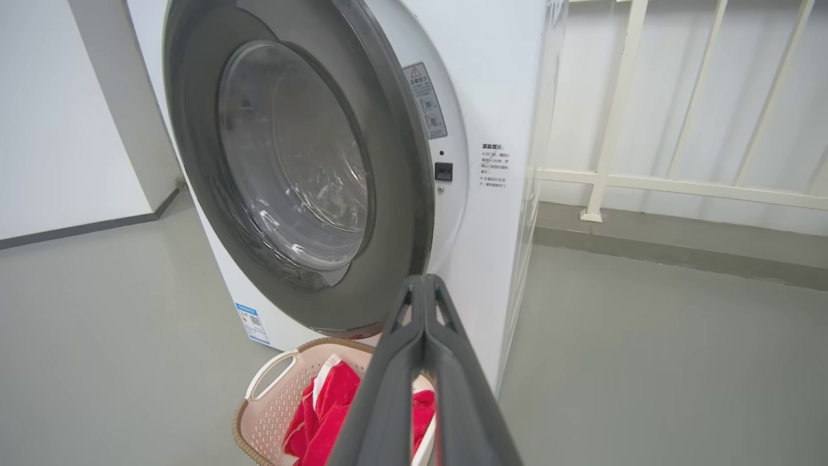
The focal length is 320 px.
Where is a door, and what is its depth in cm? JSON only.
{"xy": [291, 167], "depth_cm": 55.7}
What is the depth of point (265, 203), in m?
0.578
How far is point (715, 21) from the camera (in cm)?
84.8
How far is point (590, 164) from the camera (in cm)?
124.1
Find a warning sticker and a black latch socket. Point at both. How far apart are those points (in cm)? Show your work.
Warning sticker: pixel (427, 100), depth ≈ 37.4 cm
Black latch socket: pixel (443, 171), depth ≈ 40.8 cm
Offset across the image ≈ 7.8 cm
Depth offset = 40.8 − 37.4 = 3.4 cm
Straight-line distance = √(offset across the image² + depth offset²) = √(7.8² + 3.4²) = 8.5 cm
